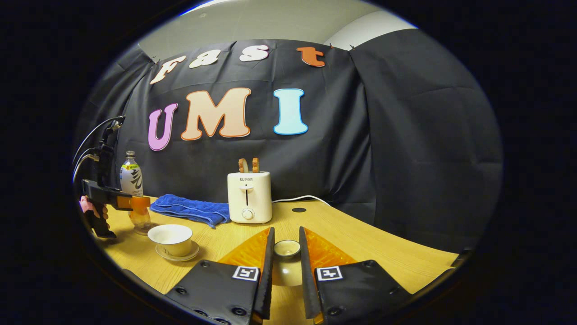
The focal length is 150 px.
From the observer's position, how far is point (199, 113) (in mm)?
645

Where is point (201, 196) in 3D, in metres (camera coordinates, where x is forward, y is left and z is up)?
(0.692, 0.477, -0.193)

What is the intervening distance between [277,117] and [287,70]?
0.39 meters

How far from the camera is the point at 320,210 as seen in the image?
54.1cm

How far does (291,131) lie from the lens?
2.338 ft

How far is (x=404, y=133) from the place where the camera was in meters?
0.48

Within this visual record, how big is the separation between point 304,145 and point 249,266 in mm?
663

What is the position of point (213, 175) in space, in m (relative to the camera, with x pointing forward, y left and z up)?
(0.695, 0.388, -0.061)

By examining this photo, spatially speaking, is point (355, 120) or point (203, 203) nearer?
point (203, 203)

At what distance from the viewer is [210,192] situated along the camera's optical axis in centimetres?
69.9

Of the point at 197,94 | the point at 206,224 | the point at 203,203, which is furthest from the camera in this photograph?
the point at 197,94

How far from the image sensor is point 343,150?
0.69m

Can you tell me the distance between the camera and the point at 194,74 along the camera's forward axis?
64.1 centimetres

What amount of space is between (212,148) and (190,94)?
437 mm

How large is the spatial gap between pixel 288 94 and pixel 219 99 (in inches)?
15.18

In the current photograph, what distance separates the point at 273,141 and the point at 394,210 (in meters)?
0.72

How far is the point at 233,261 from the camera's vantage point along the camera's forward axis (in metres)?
0.07

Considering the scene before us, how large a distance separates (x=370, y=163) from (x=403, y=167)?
8.09 inches

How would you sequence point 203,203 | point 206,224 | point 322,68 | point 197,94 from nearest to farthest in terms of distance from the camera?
point 206,224 → point 203,203 → point 197,94 → point 322,68

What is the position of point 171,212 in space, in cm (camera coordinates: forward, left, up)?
(35.7, 40.2, -18.3)

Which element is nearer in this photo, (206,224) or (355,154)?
(206,224)

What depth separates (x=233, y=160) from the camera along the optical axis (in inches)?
27.80

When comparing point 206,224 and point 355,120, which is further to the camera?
point 355,120
